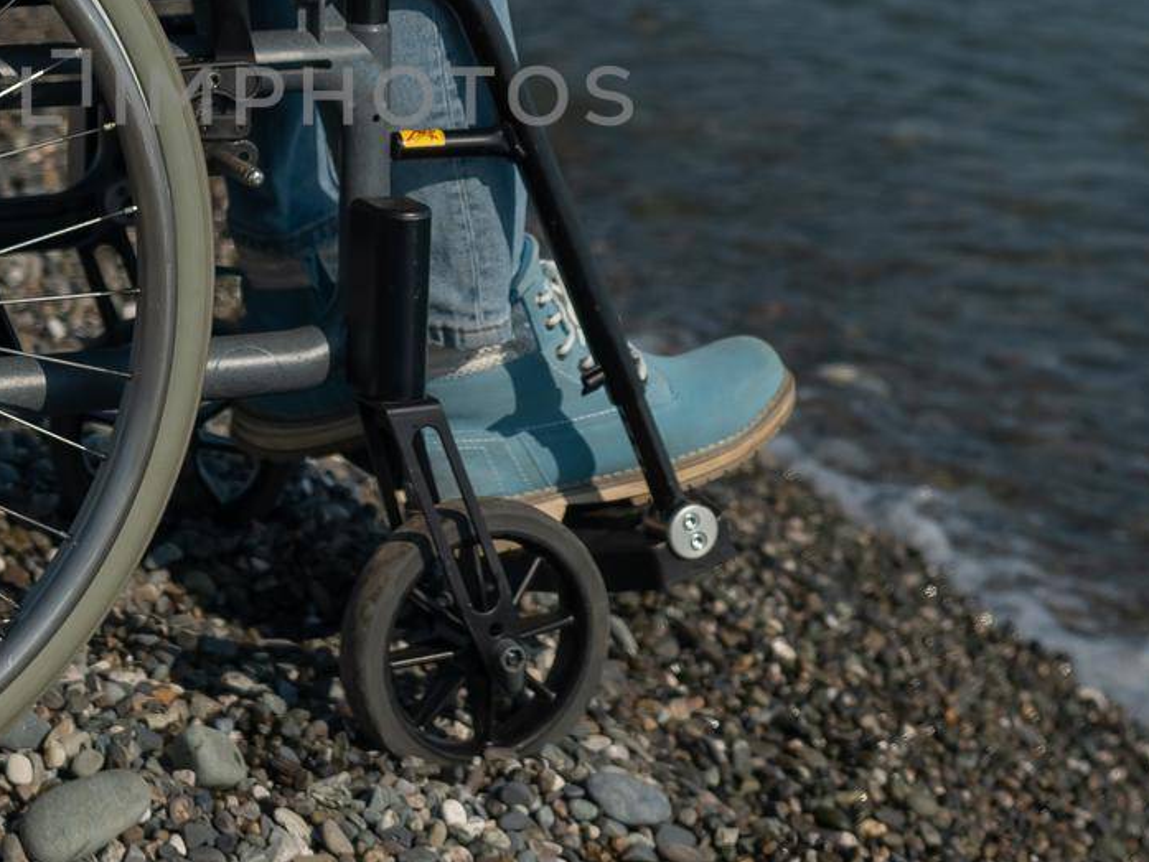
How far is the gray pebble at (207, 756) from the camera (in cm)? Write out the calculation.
Opposite edges: (170, 756), (242, 756)
Real size: about 7.8 cm
Size in pixels = 242 - 170 = 72 px
Focal length: about 2530 px
Depth = focal length * real size / size in pixels = 2530 * 7.8 / 72 = 274.1 cm
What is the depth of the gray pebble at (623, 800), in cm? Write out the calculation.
Opposite edges: (585, 784), (672, 813)
Real size: about 10.3 cm
Size in pixels = sqrt((672 - 585)^2 + (813 - 784)^2) = 92 px
Depth = focal length * real size / size in pixels = 2530 * 10.3 / 92 = 283.2 cm
